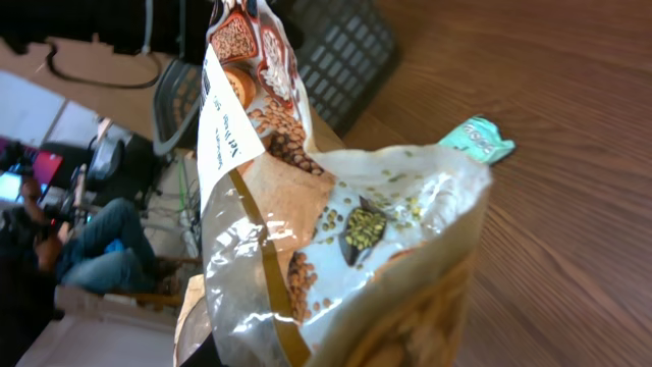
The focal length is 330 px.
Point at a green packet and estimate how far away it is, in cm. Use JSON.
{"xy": [474, 138], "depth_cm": 44.0}
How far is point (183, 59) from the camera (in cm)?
27.0
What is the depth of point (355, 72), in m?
0.580
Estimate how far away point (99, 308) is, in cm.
32.8
